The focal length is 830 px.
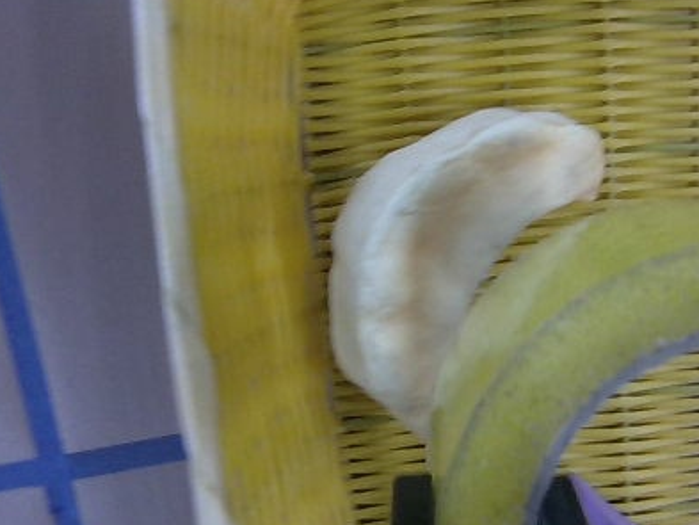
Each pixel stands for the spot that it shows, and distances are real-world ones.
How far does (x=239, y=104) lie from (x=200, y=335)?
2.86 inches

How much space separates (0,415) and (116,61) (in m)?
0.13

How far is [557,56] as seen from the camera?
0.910ft

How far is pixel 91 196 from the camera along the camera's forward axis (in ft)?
0.96

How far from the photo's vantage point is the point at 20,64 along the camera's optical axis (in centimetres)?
28.7

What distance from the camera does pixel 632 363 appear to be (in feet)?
0.40

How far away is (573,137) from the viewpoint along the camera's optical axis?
0.26m

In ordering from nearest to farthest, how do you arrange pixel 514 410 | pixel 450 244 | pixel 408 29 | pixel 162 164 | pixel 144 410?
pixel 514 410 → pixel 162 164 → pixel 450 244 → pixel 408 29 → pixel 144 410

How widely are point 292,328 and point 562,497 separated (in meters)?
0.15

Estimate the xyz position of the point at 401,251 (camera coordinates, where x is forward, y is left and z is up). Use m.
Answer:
(0.246, -0.015, 0.003)

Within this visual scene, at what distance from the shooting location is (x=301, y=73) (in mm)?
280

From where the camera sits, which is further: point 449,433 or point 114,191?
point 114,191

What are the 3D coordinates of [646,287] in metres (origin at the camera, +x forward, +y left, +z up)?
(0.119, -0.044, -0.004)

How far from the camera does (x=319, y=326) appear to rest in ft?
0.96

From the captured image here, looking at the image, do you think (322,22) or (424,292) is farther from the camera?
(322,22)

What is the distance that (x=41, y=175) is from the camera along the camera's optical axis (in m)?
0.29

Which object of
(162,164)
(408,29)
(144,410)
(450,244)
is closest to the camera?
(162,164)

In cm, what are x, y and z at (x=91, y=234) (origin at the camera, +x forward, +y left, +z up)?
(29.6, 8.9, 1.0)

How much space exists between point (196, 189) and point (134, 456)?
4.78 inches

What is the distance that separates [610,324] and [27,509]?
25.9cm

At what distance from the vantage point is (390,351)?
25.3cm

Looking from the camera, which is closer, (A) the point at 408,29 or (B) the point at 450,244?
(B) the point at 450,244

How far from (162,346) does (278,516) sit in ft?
0.25
